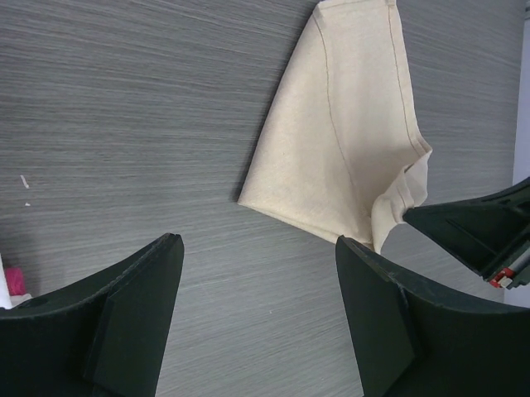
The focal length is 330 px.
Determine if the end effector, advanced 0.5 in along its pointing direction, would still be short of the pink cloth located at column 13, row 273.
yes
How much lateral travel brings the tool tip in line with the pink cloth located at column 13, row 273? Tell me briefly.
It comes to 7.0 in to the left.
